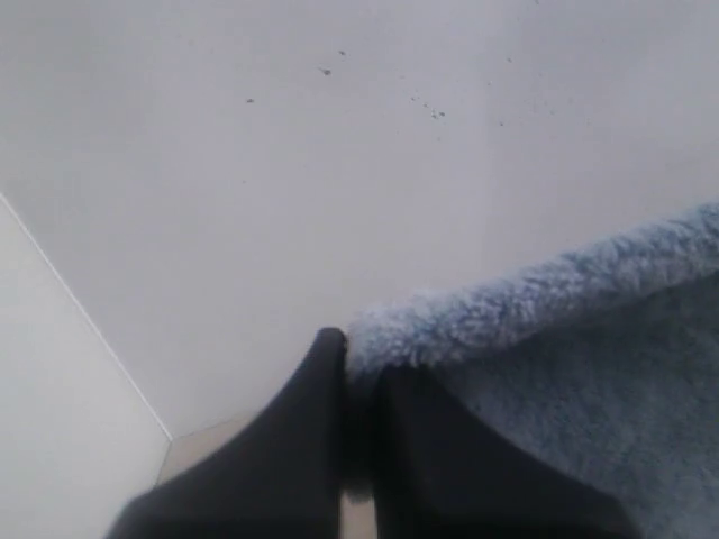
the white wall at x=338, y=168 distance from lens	675 mm
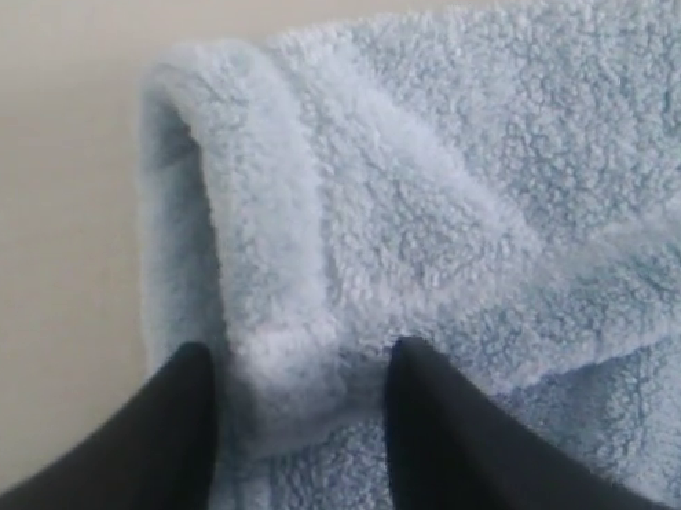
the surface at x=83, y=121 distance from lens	150 mm
